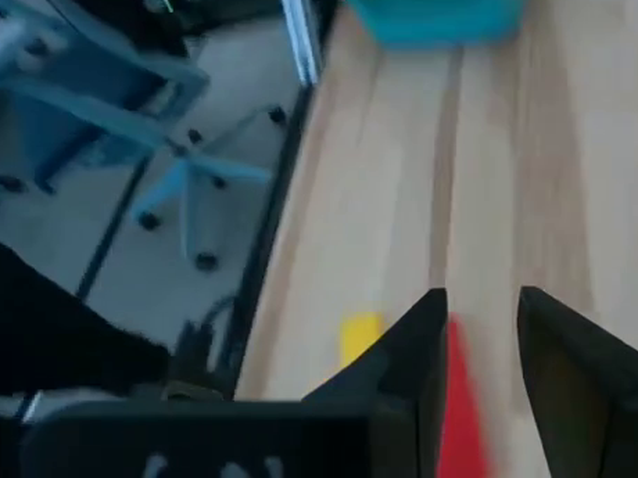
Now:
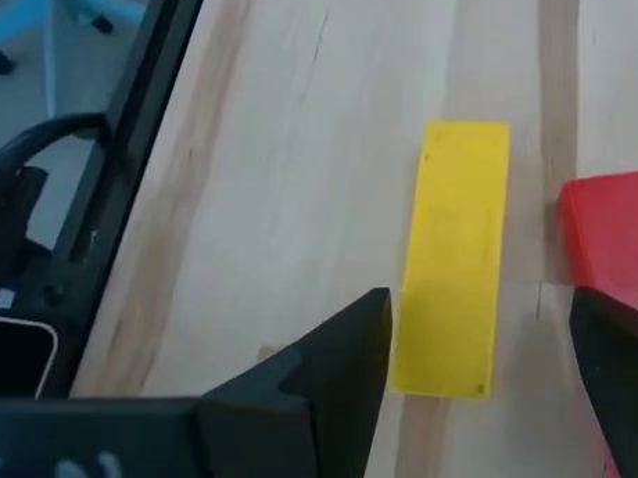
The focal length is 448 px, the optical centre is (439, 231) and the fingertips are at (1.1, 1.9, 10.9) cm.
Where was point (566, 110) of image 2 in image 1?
[442, 284]
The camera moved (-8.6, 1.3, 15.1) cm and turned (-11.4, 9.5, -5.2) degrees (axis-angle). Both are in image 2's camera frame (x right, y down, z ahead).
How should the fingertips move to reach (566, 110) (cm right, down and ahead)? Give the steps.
Same point in image 1: (442, 284)
Lens distortion: small
Without the rotation = (442, 284) rotated by (11.4, -9.5, 5.2) degrees = (366, 191)
Shift in x = 366 − 566 = -200 px
Pixels from centre = 366 − 439 = -73 px
Depth = (focal length × move right − pixels from centre × move ahead) / shift = (448 × (-8.6) − (-73) × 15.1) / (-200) = (-3852.8 − (-1102.3)) / (-200) = -2750.5 / (-200) = 13.8 cm
Right of the camera = (x − centre x) × depth / focal length = (566 − 439) × 13.8 / 448 = 3.9 cm
Down from the camera = (y − centre y) × depth / focal length = (110 − 231) × 13.8 / 448 = -3.7 cm
From the fingertips = (right, down, depth) − fingertips = (3.9, -3.7, 13.8) − (1.1, 1.9, 10.9) = (2.8, -5.6, 2.9) cm
Would closing now pinch that exact spot? no
